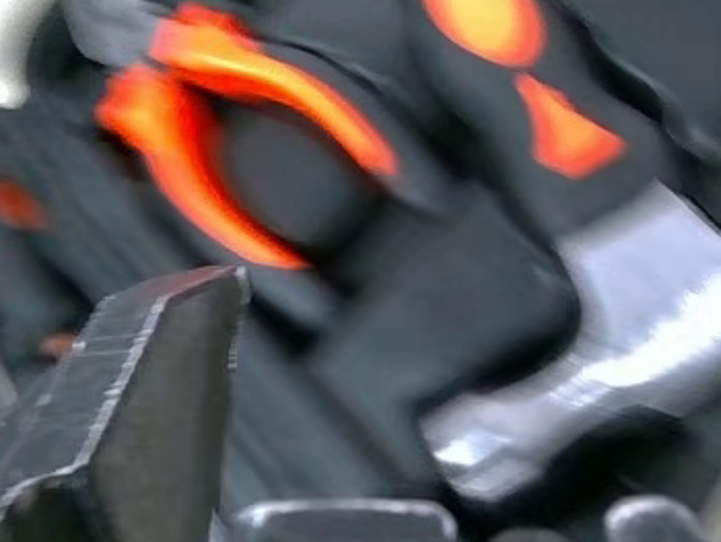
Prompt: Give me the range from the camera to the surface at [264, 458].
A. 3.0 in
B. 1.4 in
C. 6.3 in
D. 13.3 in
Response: C

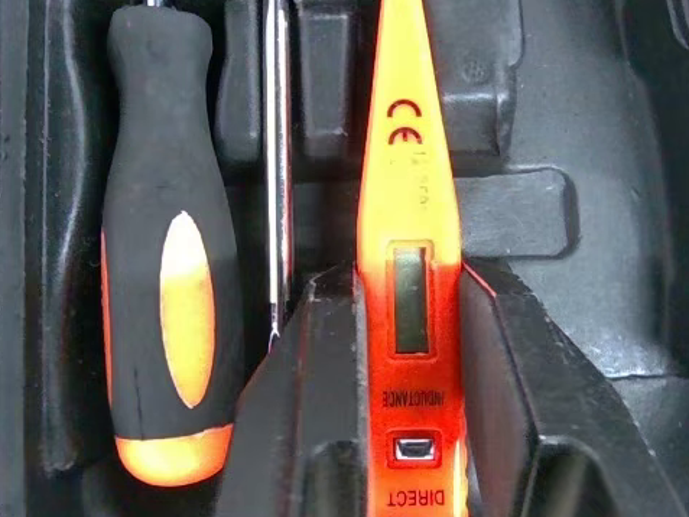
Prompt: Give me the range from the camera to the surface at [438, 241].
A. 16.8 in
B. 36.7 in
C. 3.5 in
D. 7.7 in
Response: C

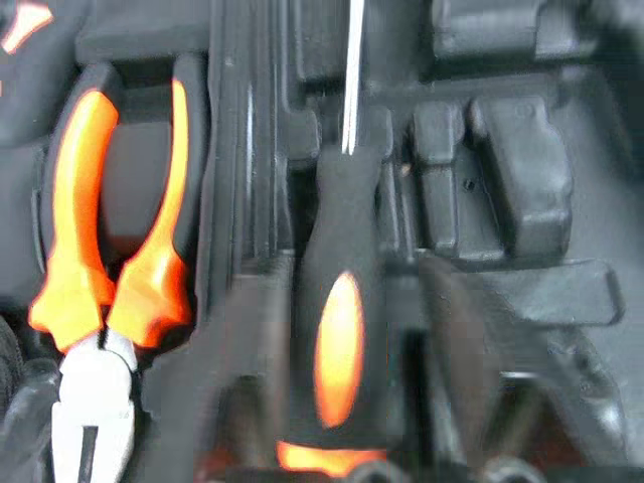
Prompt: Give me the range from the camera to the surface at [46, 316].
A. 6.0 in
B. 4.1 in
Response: B

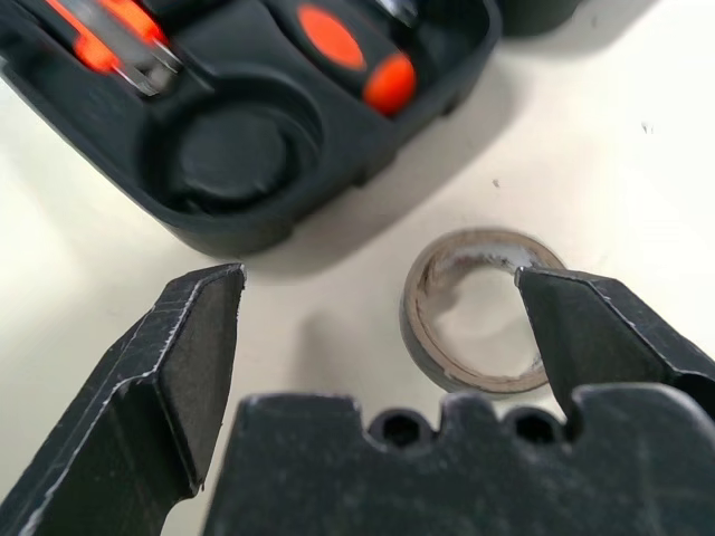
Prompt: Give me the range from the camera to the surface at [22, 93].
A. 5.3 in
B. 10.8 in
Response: A

